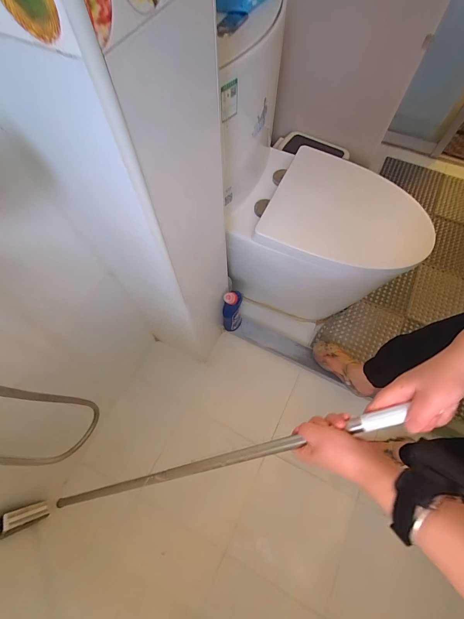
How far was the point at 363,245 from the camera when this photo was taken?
2.625 feet

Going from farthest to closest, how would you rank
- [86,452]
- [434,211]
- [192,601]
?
1. [434,211]
2. [86,452]
3. [192,601]

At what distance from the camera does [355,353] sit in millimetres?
1134

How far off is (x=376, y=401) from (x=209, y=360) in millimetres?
796

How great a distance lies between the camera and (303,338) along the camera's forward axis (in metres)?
1.189

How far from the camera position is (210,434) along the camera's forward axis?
1.058 metres

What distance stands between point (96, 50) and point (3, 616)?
928mm

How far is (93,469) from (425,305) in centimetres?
137.2

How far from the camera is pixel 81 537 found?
82.6cm

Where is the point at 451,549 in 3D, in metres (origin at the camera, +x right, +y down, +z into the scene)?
(0.198, 0.216, 0.266)

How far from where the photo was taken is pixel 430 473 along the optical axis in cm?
32.2

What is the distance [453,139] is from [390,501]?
1.740 m

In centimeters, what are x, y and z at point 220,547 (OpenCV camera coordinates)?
(-3.7, 74.2, 91.9)

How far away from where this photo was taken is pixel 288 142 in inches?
40.92

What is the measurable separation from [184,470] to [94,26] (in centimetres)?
59.9

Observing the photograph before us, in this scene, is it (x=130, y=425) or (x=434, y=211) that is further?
(x=434, y=211)

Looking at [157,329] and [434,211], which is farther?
[434,211]

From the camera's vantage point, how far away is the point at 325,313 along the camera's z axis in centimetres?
114.2

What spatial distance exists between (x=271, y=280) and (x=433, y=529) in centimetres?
81.3

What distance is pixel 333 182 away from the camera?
0.867m

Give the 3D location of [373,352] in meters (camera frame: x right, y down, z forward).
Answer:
(0.542, 0.164, 1.129)

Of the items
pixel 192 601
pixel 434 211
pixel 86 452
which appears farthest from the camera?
pixel 434 211
